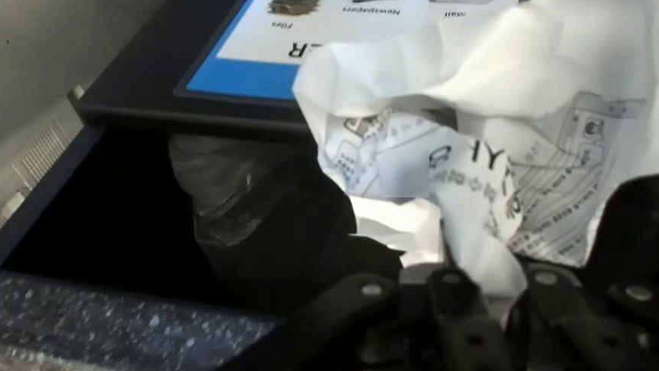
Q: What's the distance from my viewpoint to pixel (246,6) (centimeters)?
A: It's 47 centimeters away.
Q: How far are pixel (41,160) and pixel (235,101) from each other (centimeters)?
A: That's roughly 58 centimeters.
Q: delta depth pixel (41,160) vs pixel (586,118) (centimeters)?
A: Close to 70 centimeters.
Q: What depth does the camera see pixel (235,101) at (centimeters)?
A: Maybe 39 centimeters.
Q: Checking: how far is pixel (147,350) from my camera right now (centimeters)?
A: Somewhere near 25 centimeters.
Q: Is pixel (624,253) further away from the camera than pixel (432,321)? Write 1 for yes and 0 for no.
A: 1
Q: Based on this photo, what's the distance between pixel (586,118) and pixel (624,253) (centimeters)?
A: Around 32 centimeters, point to point.
